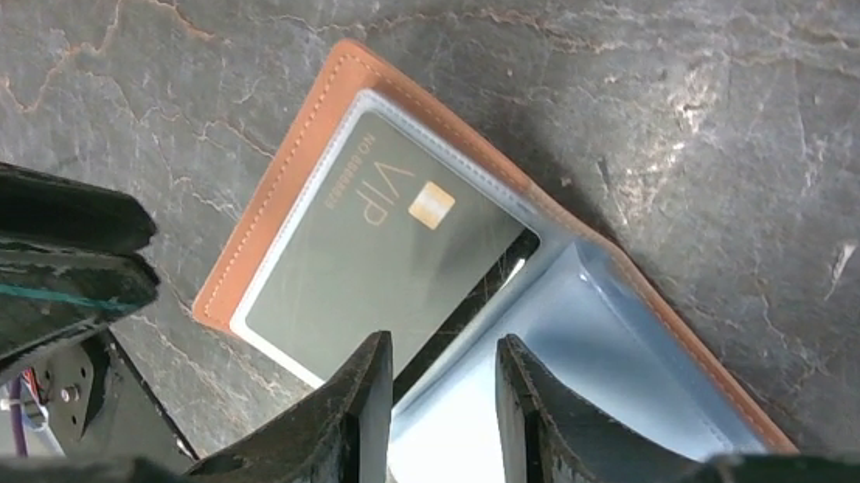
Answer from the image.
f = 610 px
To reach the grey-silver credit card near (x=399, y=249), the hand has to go left.
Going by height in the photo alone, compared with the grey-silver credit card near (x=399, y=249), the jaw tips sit lower.
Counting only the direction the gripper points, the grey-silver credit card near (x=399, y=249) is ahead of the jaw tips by 26 mm.
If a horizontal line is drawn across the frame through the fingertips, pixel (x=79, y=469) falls below it.
